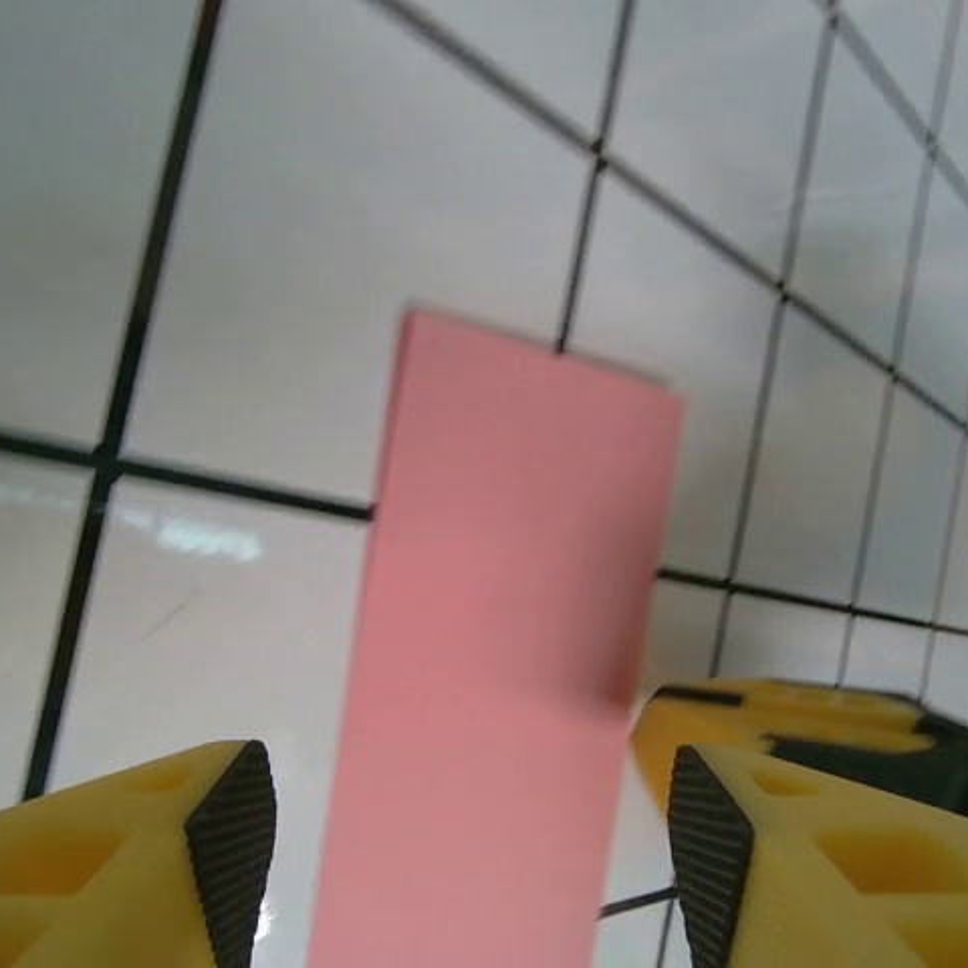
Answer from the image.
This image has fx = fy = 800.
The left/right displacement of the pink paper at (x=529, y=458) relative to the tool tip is 1.5 centimetres right.
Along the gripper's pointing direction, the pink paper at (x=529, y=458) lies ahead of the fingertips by 10.9 centimetres.
